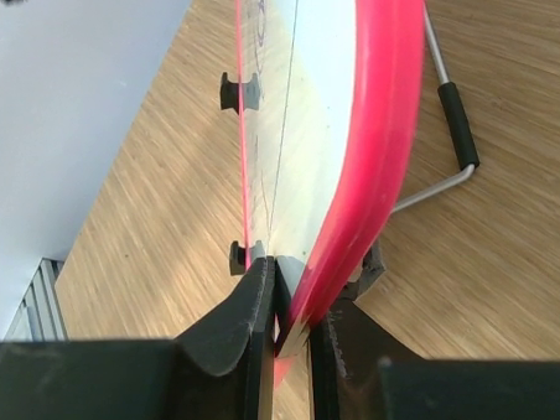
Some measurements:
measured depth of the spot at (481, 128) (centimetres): 25.2
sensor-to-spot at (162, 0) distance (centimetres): 59.2
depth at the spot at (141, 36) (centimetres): 60.6
